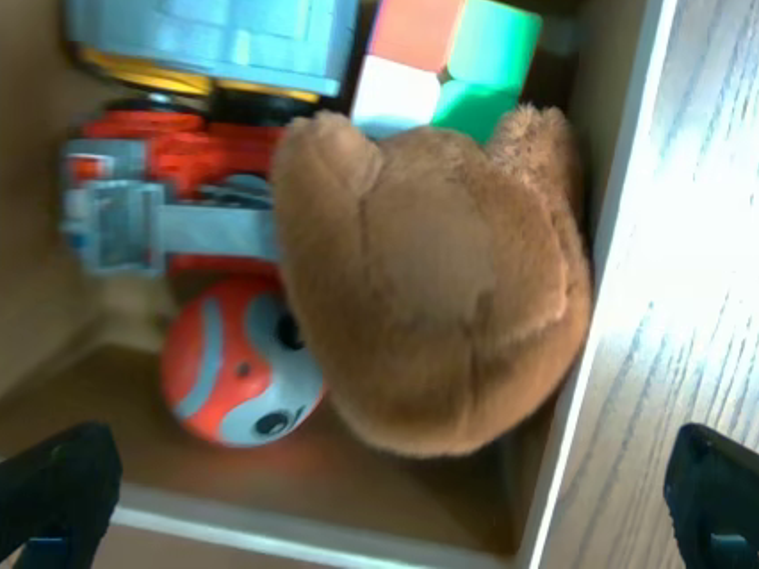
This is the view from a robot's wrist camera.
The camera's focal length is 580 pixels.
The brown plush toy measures 74 mm across.
